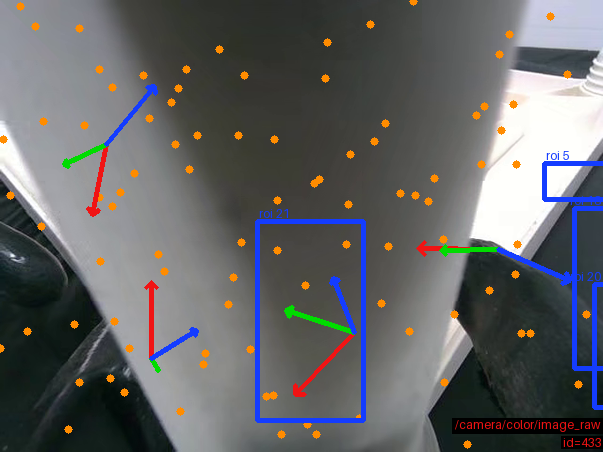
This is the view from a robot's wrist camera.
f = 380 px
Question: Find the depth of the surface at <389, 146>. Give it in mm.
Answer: 45

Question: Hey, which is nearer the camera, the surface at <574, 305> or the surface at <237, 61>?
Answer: surface at <237, 61>

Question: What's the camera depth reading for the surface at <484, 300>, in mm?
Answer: 69

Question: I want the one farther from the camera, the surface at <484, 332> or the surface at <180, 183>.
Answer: surface at <484, 332>

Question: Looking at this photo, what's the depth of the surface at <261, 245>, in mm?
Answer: 56

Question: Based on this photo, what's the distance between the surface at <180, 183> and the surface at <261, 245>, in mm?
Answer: 16

